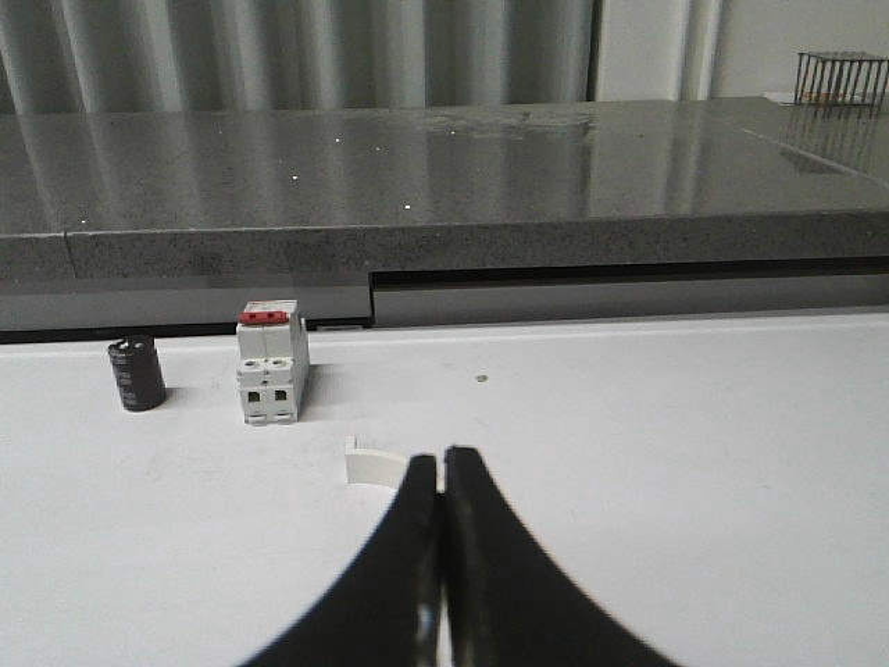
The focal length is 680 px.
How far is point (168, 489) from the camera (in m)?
0.409
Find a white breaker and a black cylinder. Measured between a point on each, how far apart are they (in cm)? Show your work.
White breaker: pixel (272, 341), depth ≈ 45.8 cm
Black cylinder: pixel (134, 355), depth ≈ 46.1 cm
Gap in the image plane ≈ 9.4 cm
Depth gap = 46.1 - 45.8 = 0.3 cm
Straight-line distance = √(gap in the image plane² + depth gap²) = √(9.4² + 0.3²) = 9.4 cm
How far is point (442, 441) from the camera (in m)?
0.448
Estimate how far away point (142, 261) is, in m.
0.545
